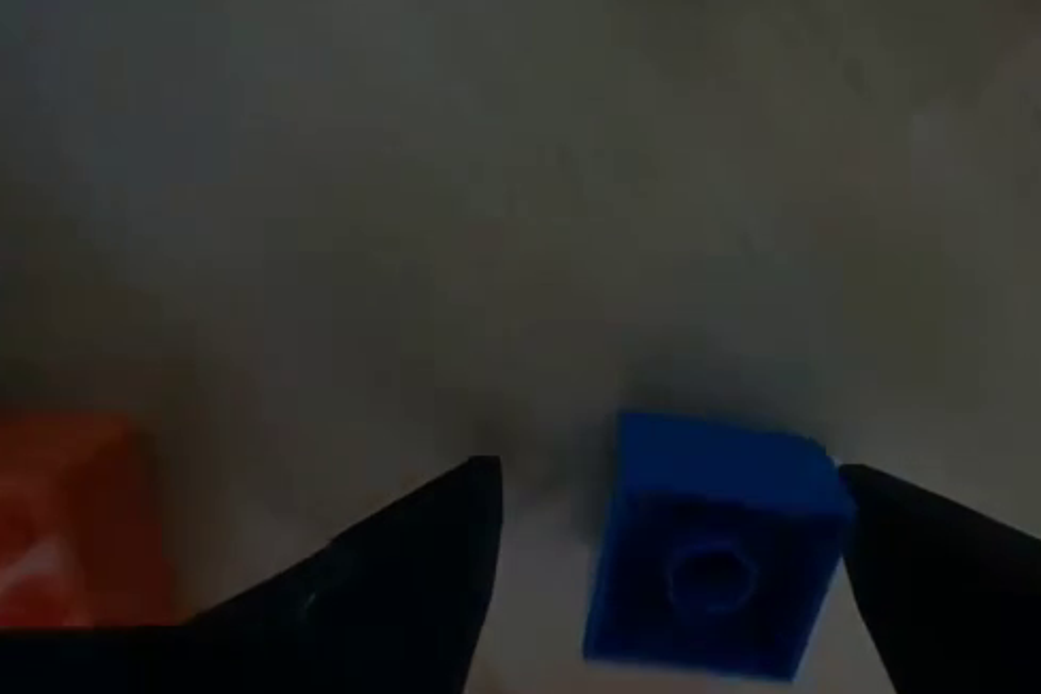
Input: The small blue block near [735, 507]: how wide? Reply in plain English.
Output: Edge to edge, the small blue block near [735, 507] spans 31 mm.
